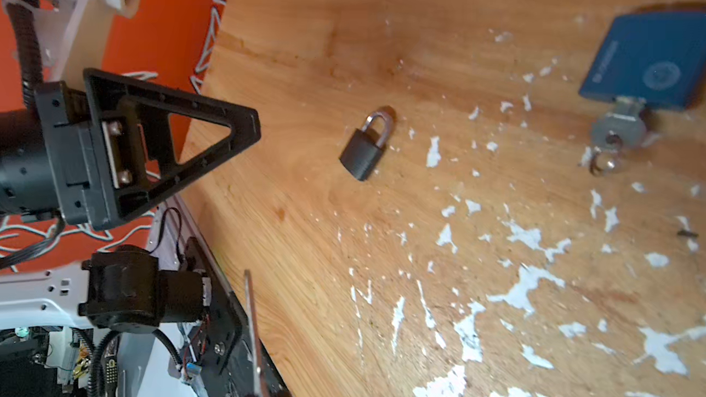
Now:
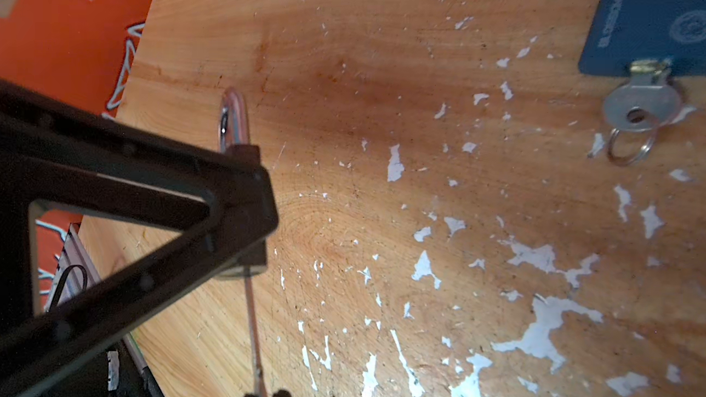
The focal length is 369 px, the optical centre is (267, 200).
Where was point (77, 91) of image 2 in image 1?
[170, 58]
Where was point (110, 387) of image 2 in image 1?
[205, 304]
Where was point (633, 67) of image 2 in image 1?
[619, 99]
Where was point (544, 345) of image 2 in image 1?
[522, 300]
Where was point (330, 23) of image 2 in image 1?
[393, 20]
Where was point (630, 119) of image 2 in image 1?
[607, 141]
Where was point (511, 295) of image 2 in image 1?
[505, 262]
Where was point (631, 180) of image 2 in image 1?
[604, 186]
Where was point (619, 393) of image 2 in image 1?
[565, 335]
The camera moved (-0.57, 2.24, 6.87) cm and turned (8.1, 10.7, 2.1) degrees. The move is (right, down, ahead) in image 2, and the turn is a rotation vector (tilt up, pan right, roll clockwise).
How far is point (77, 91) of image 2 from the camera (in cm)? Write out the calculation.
In image 1: (170, 58)
Lens distortion: small, but non-square pixels can throw off triangulation
Depth by eye: about 57.8 cm
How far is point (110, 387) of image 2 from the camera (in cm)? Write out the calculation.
In image 1: (205, 304)
Lens distortion: small, but non-square pixels can throw off triangulation
Depth by eye: about 36.8 cm
